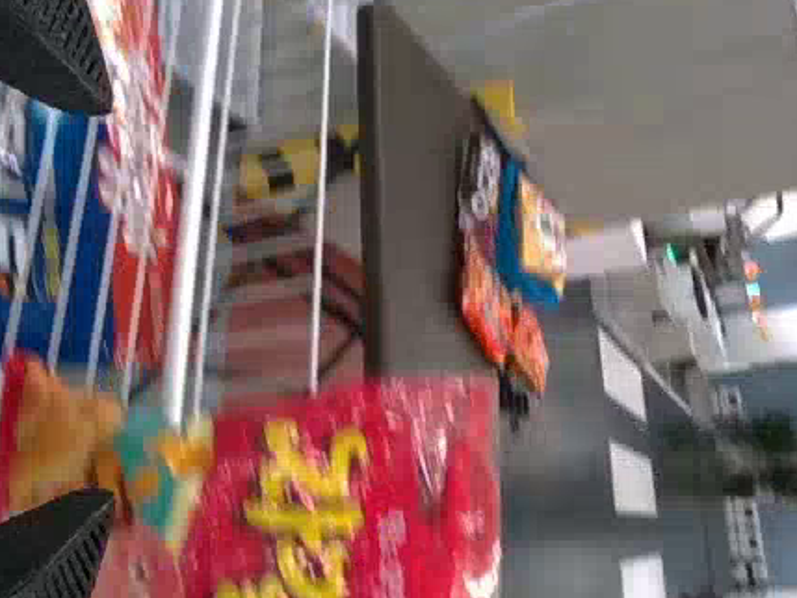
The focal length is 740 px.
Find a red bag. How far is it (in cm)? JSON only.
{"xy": [361, 571], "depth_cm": 27.7}
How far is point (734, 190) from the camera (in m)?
1.955
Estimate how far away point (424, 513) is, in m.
0.293
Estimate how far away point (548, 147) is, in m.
1.792
